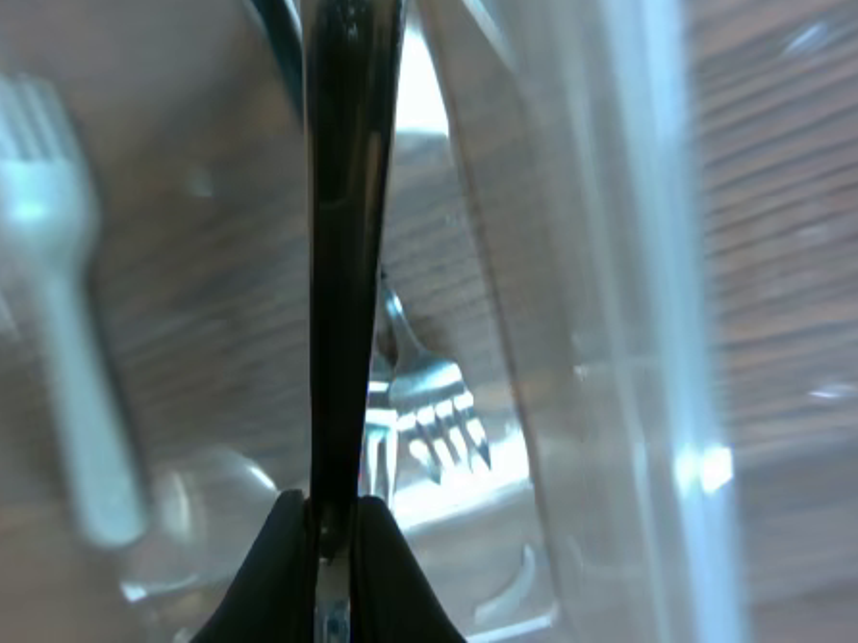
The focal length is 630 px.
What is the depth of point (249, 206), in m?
0.20
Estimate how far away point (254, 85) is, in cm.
18.5
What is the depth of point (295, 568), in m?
0.07
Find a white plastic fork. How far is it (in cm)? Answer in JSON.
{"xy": [47, 208], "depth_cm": 19.6}
